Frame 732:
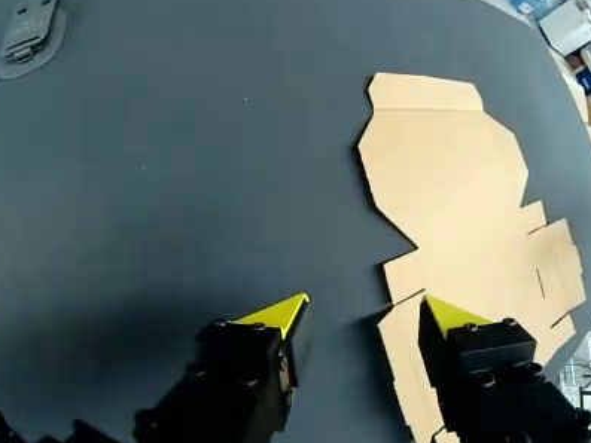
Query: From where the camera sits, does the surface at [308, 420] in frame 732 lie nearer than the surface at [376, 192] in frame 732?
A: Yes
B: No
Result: A
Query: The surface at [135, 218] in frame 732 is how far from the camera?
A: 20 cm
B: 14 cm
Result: A
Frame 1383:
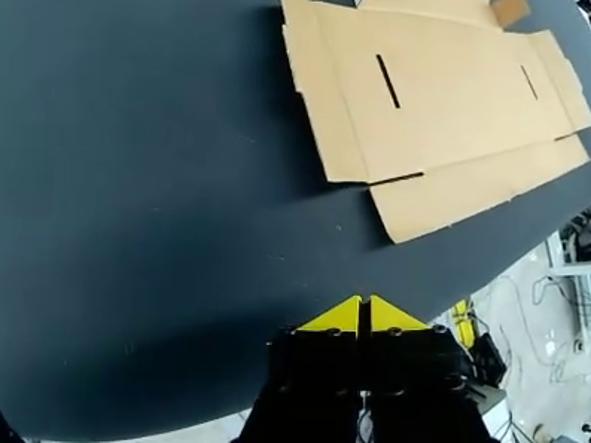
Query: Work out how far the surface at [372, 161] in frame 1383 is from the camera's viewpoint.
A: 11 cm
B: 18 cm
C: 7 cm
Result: B
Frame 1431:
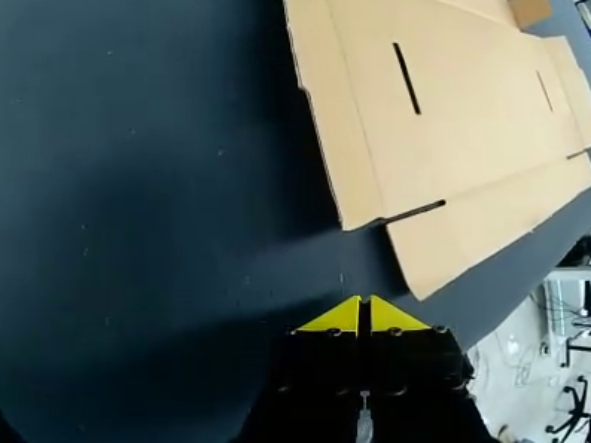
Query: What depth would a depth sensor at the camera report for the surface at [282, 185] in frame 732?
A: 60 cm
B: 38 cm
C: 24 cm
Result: C
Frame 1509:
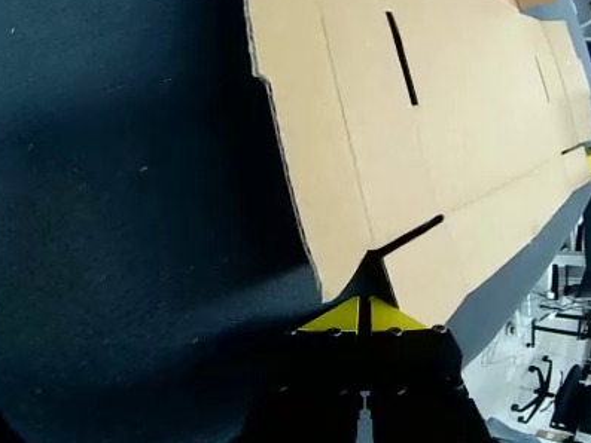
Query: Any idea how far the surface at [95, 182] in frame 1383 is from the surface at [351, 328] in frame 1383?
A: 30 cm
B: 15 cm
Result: B
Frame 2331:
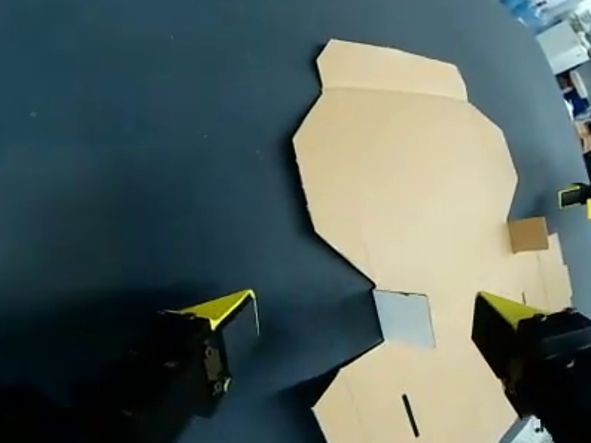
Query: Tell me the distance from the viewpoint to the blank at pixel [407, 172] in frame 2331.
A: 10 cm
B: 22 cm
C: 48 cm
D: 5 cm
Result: B
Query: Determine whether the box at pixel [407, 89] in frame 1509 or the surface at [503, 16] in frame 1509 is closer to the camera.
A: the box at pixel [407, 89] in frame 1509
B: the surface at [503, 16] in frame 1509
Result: A
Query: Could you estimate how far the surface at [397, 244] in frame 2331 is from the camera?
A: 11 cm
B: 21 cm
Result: B
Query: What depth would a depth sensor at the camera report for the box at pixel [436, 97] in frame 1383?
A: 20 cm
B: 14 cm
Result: A
